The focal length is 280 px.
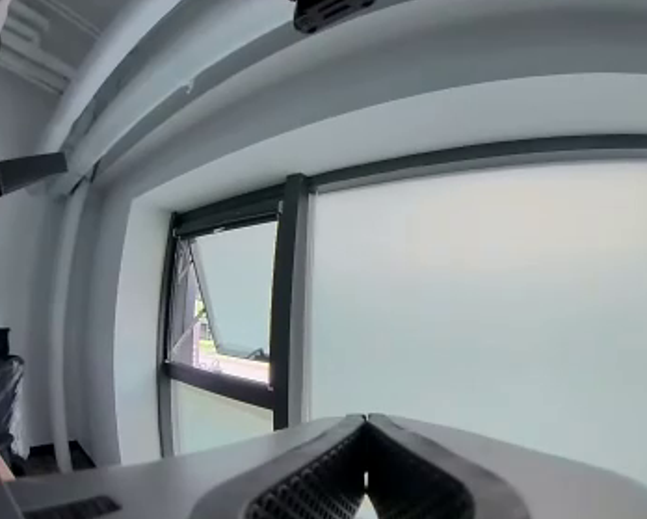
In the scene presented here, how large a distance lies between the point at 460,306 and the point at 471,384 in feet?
0.812

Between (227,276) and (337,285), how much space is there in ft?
2.440

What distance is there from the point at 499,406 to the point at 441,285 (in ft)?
1.379

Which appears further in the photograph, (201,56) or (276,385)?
(276,385)

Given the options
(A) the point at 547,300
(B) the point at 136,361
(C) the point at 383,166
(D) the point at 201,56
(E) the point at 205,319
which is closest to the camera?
(A) the point at 547,300

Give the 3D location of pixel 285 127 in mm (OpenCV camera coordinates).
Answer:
(-124, -407, 833)

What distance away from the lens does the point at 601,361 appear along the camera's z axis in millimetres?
542

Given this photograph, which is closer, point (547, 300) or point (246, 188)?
point (547, 300)

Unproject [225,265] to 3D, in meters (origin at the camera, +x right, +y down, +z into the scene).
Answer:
(-0.530, 0.028, 1.510)

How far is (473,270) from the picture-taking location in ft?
2.612

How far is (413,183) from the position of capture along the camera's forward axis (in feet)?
3.119

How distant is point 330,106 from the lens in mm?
756

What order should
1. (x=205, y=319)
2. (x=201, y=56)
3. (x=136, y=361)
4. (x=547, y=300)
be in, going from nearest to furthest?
(x=547, y=300) < (x=201, y=56) < (x=136, y=361) < (x=205, y=319)

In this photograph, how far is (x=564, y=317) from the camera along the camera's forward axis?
627 millimetres

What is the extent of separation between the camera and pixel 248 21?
0.621 m

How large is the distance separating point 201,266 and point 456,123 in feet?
4.902

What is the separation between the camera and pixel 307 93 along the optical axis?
2.666ft

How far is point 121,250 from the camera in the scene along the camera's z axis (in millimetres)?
1331

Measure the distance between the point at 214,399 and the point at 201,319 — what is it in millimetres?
520

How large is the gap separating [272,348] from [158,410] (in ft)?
3.060

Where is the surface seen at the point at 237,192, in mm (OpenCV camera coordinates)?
(-410, -315, 1307)

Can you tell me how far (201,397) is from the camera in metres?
1.325

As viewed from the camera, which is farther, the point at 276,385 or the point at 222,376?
the point at 222,376
